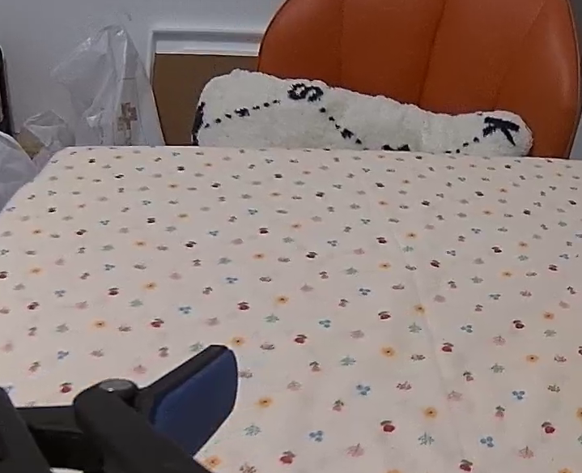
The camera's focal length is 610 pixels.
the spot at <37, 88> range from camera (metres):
1.754
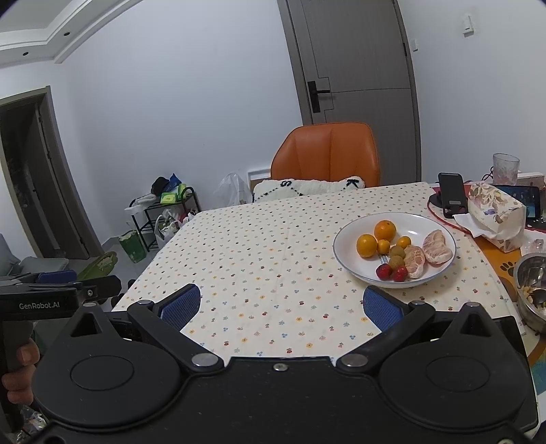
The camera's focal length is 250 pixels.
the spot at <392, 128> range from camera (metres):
1.647
